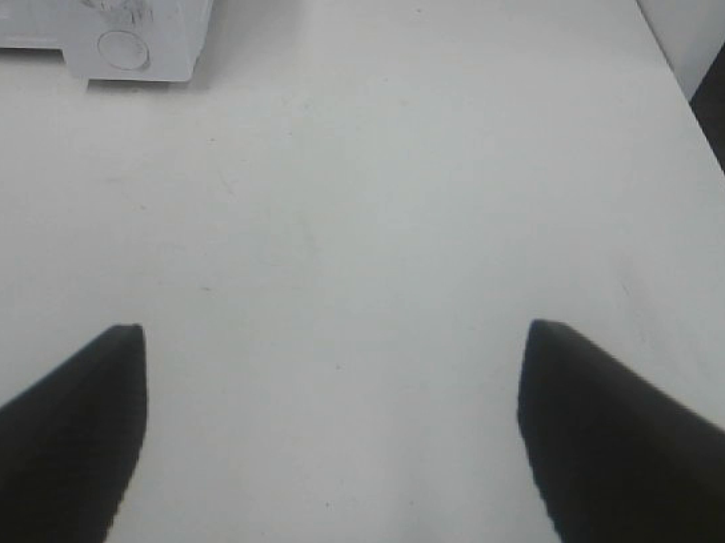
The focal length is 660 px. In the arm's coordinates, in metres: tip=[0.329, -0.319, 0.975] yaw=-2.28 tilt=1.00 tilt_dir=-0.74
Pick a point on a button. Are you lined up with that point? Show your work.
Button: pixel (123, 49)
Going straight down, the gripper lands: below the image
Offset right in the image: about -0.138 m
Offset up in the image: about 0.335 m
Image right, in the arm's axes = (cos(yaw), sin(yaw)) = (cos(-2.28), sin(-2.28)) = (-0.651, -0.759)
Image up, in the arm's axes = (-sin(yaw), cos(yaw)) = (0.759, -0.651)
Move = offset right * image right + offset up * image up = -0.138 * (-0.651, -0.759) + 0.335 * (0.759, -0.651) = (0.344, -0.113) m
Goal = tip + move = (0.329, -0.319) + (0.344, -0.113) = (0.673, -0.432) m
Length of the move = sqrt(0.344^2 + (-0.113)^2) = 0.362 m
Lined up (within 0.02 m)? 0.362 >= 0.02, so no
